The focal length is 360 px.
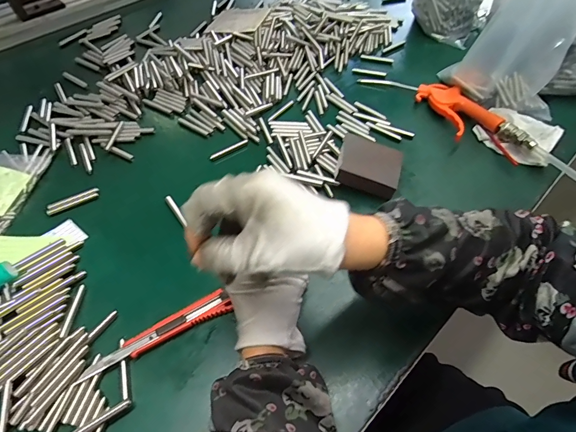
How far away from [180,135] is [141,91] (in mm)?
122

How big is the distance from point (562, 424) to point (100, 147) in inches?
23.22

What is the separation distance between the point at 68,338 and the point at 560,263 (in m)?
0.434

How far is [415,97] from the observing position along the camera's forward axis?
55.9cm

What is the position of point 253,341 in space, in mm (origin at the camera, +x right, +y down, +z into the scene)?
(-29, 108, 310)

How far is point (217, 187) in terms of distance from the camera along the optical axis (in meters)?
0.226

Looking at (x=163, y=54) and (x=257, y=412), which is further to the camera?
(x=163, y=54)

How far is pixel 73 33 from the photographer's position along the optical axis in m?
0.703

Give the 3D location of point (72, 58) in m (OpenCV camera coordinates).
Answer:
(-0.377, -0.276, 0.654)

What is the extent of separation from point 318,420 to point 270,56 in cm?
56.6

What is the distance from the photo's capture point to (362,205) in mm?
450

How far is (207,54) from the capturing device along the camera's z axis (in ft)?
2.070

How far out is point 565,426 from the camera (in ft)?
0.761

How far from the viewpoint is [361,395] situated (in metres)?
0.326

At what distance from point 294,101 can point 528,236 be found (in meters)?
0.408

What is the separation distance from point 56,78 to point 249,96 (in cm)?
32.6

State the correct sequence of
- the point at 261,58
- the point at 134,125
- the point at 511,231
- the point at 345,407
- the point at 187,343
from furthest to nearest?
the point at 261,58, the point at 134,125, the point at 187,343, the point at 345,407, the point at 511,231

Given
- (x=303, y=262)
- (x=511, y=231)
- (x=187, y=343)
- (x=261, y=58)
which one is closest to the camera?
(x=303, y=262)

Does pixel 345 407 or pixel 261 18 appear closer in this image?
pixel 345 407

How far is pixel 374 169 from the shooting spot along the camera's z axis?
1.439 feet

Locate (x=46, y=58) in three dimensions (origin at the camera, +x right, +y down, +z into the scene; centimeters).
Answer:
(-42.1, -27.7, 65.6)

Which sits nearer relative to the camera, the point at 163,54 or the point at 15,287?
the point at 15,287

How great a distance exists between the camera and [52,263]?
411 millimetres
